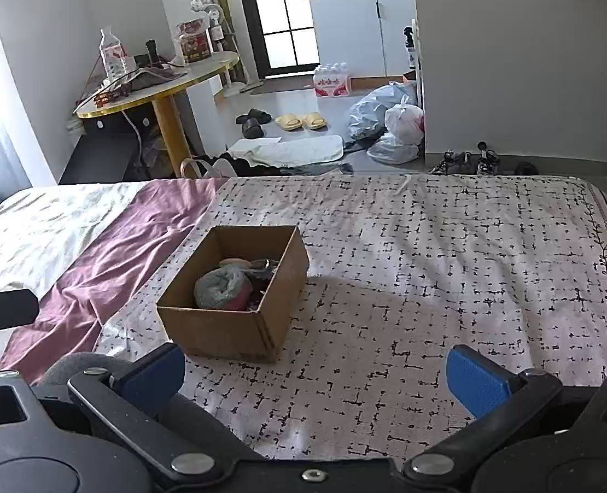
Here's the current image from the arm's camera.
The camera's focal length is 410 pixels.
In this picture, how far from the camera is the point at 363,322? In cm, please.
55.8
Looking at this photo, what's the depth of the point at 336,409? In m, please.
0.456
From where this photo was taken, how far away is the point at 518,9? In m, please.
1.233
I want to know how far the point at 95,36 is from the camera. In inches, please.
67.1
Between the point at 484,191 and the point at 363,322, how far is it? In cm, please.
40.4
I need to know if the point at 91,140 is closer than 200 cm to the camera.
yes
